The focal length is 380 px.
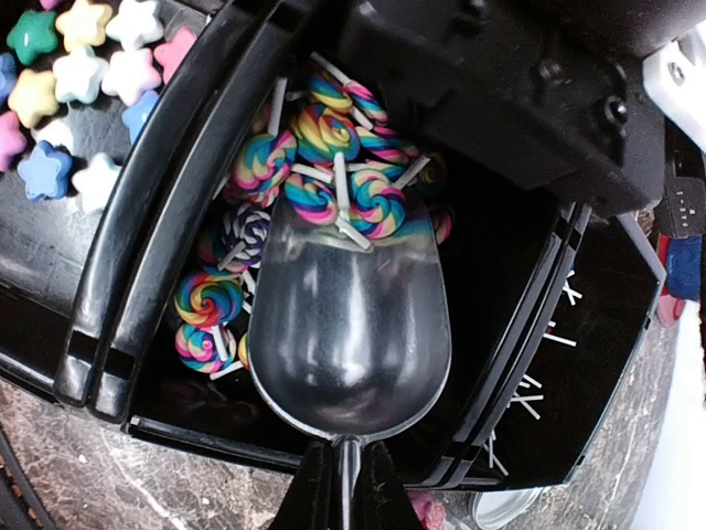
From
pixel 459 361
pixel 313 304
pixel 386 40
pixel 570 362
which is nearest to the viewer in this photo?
pixel 386 40

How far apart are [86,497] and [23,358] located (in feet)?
0.364

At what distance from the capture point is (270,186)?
0.414 feet

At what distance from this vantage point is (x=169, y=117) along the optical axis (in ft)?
0.233

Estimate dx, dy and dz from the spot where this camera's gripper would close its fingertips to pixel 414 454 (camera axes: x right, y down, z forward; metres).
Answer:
(0.027, 0.021, 0.038)

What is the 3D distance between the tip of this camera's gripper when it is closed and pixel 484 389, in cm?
5.8

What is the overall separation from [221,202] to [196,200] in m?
0.062

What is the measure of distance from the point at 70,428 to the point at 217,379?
88 millimetres

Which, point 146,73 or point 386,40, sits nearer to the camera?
point 386,40

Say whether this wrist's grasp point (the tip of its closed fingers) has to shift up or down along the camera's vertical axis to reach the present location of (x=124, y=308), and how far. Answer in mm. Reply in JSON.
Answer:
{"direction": "up", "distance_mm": 42}

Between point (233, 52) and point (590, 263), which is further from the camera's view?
point (590, 263)

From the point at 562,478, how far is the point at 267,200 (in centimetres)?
21.9

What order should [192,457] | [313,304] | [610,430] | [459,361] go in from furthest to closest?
[610,430] → [192,457] → [459,361] → [313,304]

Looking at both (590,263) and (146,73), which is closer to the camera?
(146,73)

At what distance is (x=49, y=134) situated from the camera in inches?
4.82

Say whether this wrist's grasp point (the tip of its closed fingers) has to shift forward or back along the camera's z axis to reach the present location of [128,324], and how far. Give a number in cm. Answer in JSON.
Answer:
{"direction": "back", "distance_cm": 1.8}

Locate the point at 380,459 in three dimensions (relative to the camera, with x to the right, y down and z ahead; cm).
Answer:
(0.9, 4.5, 8.0)

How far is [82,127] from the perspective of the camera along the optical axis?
0.127 meters

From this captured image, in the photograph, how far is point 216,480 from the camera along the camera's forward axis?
175 mm

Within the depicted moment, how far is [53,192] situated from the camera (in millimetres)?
113

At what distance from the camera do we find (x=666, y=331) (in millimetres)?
370

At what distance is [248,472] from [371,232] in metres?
0.146

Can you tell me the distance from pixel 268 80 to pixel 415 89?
0.038m

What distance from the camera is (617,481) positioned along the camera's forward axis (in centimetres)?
37.3

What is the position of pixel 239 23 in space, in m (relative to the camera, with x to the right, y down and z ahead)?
(-0.023, -0.054, 0.071)

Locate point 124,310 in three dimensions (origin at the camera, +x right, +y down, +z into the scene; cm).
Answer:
(-4.9, 1.0, 7.5)

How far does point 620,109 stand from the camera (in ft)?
0.173
